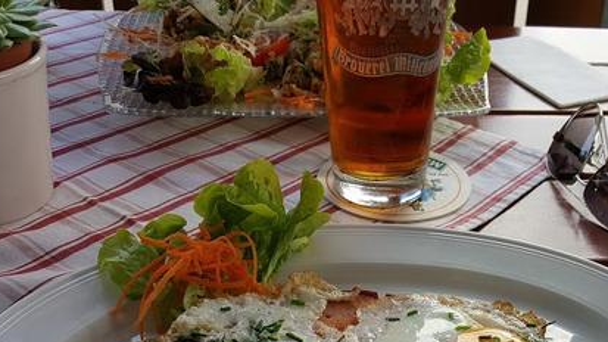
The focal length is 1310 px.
Query: Quick one: depth of the shredded carrot garnish at pixel [196, 269] (mm)? A rough figure will do. Just the number.
Result: 551
Query: Estimate how far from the lens the sunglasses at pixel [602, 179] is. Use mm. A rough figure will do. Just the number.
Result: 661
